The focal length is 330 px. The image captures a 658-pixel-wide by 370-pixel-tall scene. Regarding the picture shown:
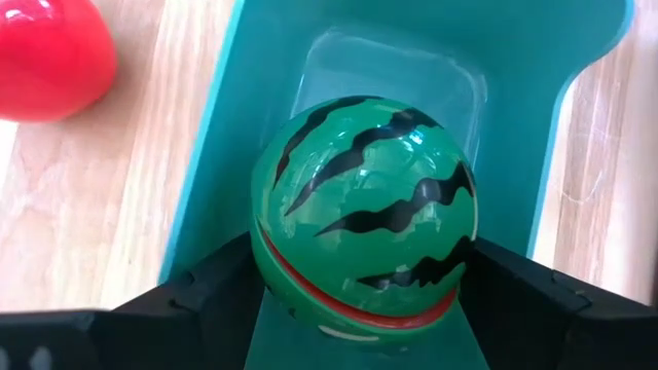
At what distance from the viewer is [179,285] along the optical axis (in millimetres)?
68

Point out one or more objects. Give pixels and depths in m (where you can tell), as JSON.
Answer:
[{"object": "tub", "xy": [524, 93]}, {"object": "watermelon ball", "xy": [365, 210], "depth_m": 0.067}]

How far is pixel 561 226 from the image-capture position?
142 millimetres

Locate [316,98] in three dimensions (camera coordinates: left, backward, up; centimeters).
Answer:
(0.6, -13.9, 3.8)

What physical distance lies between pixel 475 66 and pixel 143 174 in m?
0.145

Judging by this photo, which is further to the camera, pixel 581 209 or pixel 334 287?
pixel 581 209

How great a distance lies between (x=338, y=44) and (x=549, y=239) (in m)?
0.123

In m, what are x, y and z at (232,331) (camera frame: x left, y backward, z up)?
(0.023, -0.076, -0.033)

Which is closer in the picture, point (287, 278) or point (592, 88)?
point (287, 278)

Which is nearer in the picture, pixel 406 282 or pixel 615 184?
pixel 406 282

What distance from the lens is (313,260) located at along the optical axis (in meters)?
0.068

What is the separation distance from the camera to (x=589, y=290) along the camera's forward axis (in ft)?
0.216

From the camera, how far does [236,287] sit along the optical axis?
0.255 ft

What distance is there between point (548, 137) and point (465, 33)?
55mm

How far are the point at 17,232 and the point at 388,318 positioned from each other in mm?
151

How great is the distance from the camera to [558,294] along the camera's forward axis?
0.211ft

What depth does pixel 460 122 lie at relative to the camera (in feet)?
0.457

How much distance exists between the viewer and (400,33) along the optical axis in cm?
14.0
